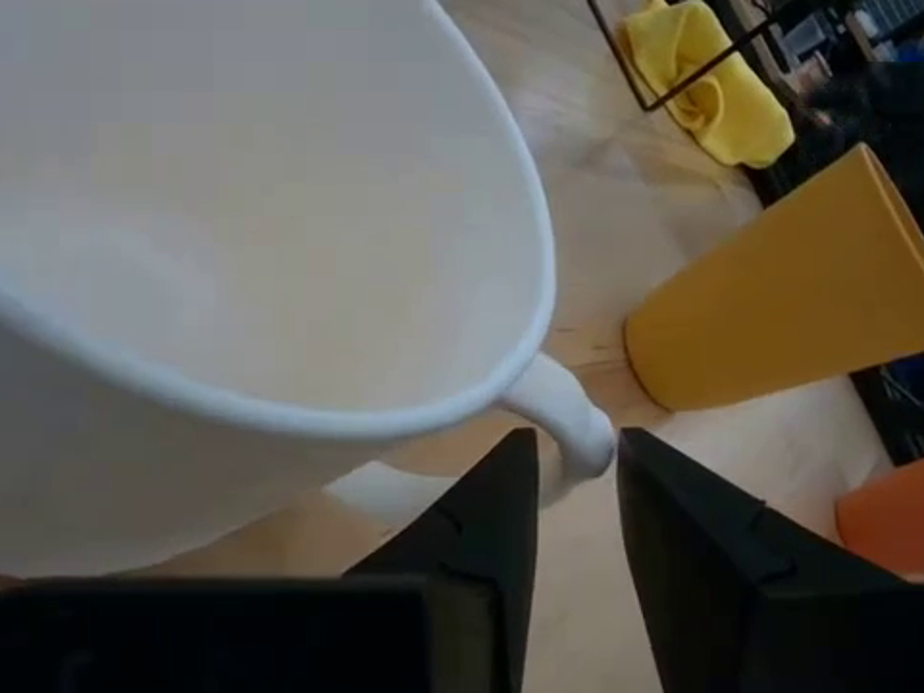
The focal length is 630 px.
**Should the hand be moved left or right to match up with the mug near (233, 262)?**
left

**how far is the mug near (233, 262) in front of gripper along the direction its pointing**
0.043 m

